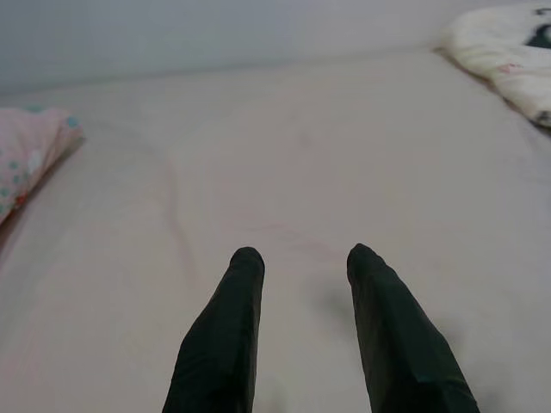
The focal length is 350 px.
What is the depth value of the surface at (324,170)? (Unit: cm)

Around 56.9 cm.

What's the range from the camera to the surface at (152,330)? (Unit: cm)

Looks like 40.3 cm.

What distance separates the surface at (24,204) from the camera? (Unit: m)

The surface at (24,204) sits about 0.580 m away.

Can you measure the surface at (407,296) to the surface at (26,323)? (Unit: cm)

About 50.2 cm, straight-line.

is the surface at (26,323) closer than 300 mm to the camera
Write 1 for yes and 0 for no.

0

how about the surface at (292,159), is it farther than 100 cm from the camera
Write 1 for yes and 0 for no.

0

